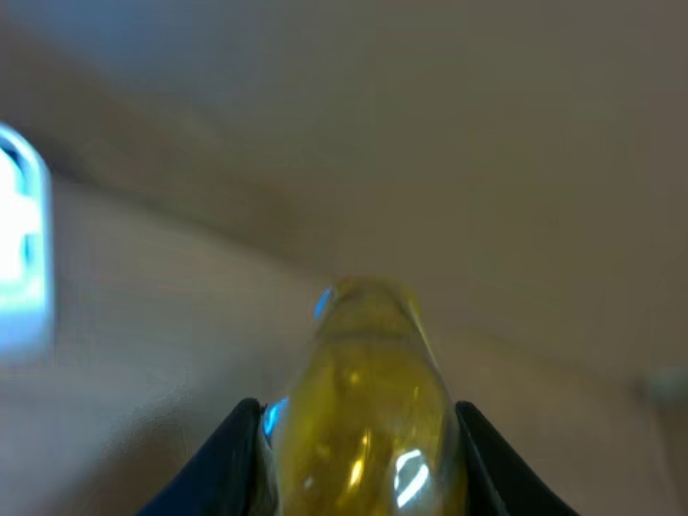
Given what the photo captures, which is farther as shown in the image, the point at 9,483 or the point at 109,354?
the point at 109,354

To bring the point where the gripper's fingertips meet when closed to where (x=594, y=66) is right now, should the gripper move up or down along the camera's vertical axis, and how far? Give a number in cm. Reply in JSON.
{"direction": "up", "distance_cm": 14.6}

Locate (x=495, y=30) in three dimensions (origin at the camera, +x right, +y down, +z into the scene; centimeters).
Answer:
(8.4, -12.5, 25.0)

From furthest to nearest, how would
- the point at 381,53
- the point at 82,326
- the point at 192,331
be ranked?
the point at 192,331 → the point at 82,326 → the point at 381,53

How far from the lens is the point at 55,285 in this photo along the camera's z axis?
0.340 metres

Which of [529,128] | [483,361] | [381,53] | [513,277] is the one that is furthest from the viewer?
[483,361]

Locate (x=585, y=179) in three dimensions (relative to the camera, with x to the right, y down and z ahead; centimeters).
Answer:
(17.7, -5.7, 32.9)

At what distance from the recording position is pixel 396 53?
268 millimetres

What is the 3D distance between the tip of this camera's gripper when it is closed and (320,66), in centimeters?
24.1

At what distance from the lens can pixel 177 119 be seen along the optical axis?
0.331 metres

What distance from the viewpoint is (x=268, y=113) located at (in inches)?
12.47

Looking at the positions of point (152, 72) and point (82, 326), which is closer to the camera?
point (152, 72)

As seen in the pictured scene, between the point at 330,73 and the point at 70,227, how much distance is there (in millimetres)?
232

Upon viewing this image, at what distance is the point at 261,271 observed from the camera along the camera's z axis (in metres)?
0.427

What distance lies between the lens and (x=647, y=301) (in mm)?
446

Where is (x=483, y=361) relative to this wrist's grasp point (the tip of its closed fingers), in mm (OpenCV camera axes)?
(152, 82, 420)

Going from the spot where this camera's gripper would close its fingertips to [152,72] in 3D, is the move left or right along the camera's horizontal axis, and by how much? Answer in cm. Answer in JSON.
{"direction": "left", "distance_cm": 12.7}

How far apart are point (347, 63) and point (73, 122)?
8.19 inches

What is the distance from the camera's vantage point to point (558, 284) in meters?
0.440

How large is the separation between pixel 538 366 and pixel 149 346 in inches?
17.28

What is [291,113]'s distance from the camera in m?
0.314

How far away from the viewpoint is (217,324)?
1.263 ft

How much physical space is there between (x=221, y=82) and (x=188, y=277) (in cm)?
16.4

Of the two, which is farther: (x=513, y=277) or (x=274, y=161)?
(x=513, y=277)

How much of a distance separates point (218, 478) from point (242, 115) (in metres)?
0.290

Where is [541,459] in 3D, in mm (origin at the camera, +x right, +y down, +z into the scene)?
(215, 219, 492)

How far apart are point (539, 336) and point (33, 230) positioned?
488 millimetres
